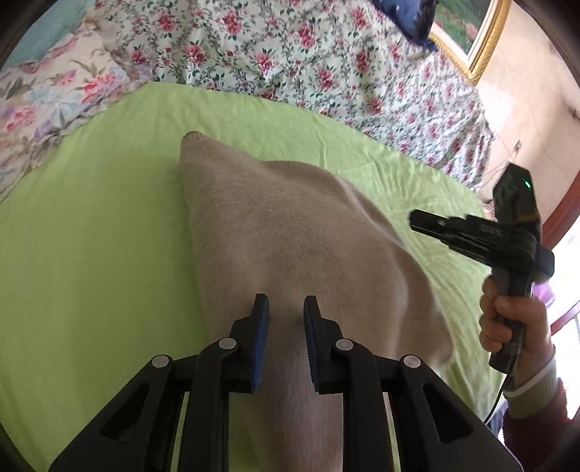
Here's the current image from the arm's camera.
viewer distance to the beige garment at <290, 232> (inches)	6.7
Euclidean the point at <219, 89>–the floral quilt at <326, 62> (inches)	9.6
